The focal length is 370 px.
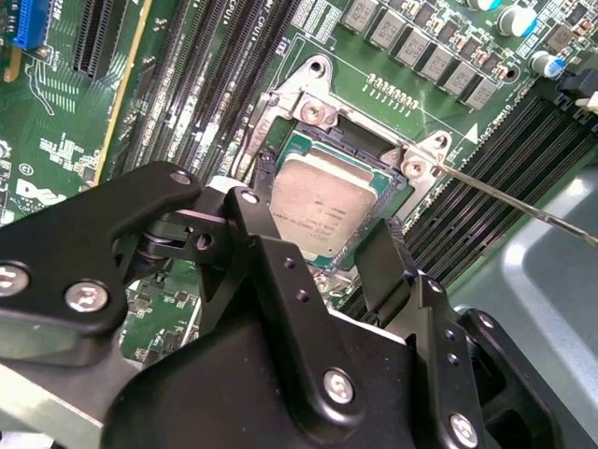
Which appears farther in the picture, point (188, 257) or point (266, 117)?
point (266, 117)

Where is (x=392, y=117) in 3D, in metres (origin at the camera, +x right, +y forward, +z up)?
(0.036, 0.138, 0.039)

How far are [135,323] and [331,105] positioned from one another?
15.2 cm

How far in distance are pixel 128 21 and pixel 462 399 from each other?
0.467ft

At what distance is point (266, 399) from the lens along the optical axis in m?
0.064

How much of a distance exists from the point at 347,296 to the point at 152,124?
120 millimetres

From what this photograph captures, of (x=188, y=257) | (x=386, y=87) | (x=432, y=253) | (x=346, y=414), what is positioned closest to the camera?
(x=346, y=414)

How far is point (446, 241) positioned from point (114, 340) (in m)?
0.147

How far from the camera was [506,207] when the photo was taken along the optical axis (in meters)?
0.160

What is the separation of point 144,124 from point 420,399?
0.122 m

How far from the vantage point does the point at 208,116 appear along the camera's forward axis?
0.440 ft

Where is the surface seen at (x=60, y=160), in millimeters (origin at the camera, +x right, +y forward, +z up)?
(-93, 143, 24)

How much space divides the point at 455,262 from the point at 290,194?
0.090 m

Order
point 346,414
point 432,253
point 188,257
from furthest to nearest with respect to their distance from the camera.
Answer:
point 432,253
point 188,257
point 346,414

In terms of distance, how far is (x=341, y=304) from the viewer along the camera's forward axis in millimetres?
194

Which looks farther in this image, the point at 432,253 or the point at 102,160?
the point at 432,253

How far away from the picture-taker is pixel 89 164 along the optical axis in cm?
14.5

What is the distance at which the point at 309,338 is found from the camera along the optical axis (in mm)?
70

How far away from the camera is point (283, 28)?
12.0cm

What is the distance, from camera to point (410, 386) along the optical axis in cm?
8.3

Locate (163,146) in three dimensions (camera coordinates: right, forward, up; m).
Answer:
(-0.051, 0.139, 0.028)

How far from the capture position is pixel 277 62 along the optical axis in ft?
0.412

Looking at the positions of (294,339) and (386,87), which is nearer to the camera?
(294,339)
